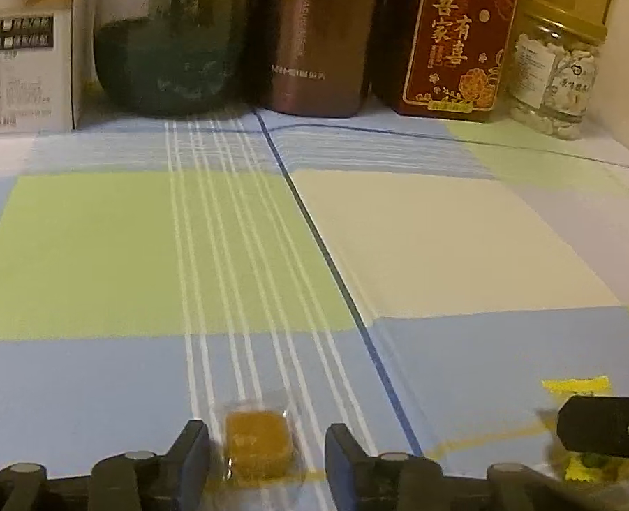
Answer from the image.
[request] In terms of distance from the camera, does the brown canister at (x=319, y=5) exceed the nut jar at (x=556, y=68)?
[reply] nope
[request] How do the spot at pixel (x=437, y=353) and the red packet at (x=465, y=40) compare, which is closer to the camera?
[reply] the spot at pixel (x=437, y=353)
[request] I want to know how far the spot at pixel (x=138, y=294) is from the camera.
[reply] 0.218 meters
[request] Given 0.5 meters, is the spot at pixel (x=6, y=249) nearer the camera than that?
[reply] yep
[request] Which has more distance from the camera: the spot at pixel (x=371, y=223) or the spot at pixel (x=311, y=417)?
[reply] the spot at pixel (x=371, y=223)
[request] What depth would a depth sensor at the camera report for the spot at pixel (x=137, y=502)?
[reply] 0.077 meters
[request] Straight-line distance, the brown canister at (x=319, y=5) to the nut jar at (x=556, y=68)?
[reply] 0.259 meters
